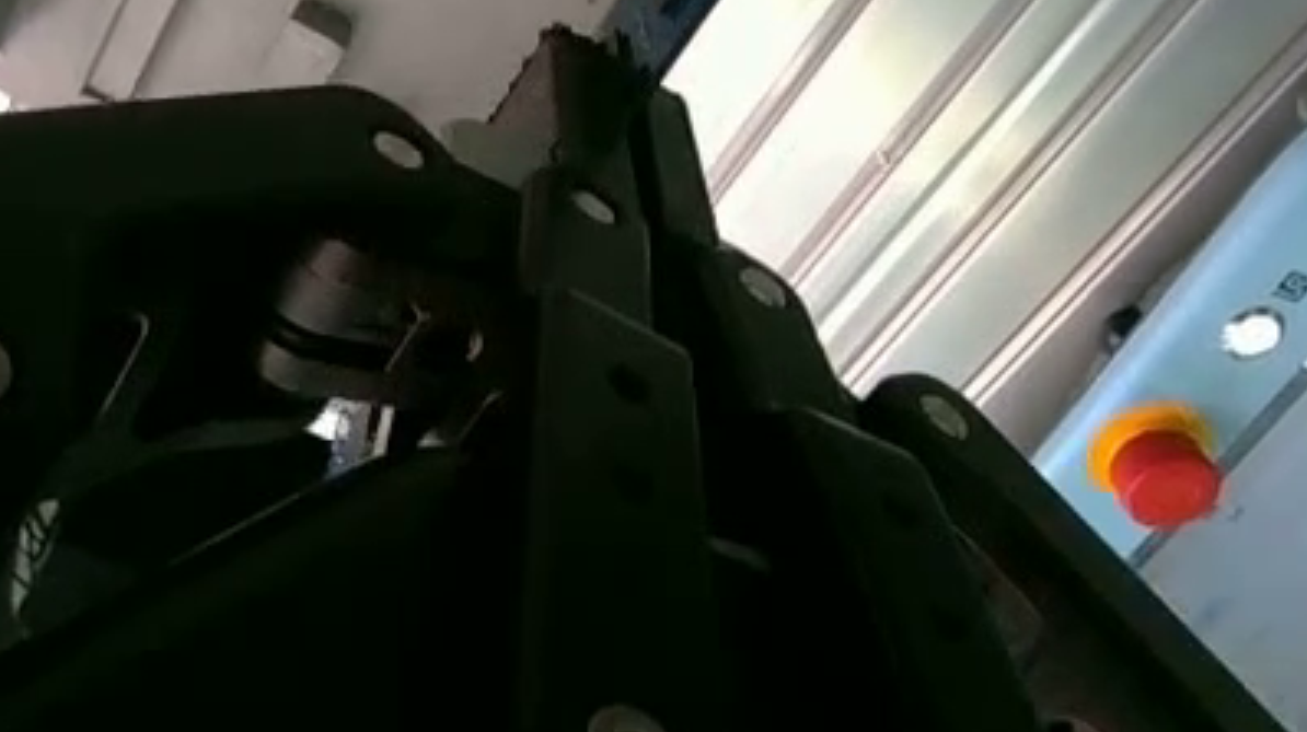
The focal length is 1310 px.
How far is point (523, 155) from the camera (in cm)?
14.0
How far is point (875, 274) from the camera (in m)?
0.418
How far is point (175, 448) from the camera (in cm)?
10.3
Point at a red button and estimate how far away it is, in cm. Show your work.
Pixel: (1170, 484)
Opposite edges: (1167, 431), (1167, 526)
Apparent span = 526 - 431 = 95 px
Physical span ≈ 2.9 cm
Depth = focal length * physical span / apparent span = 1310 * 2.9 / 95 = 40.0 cm
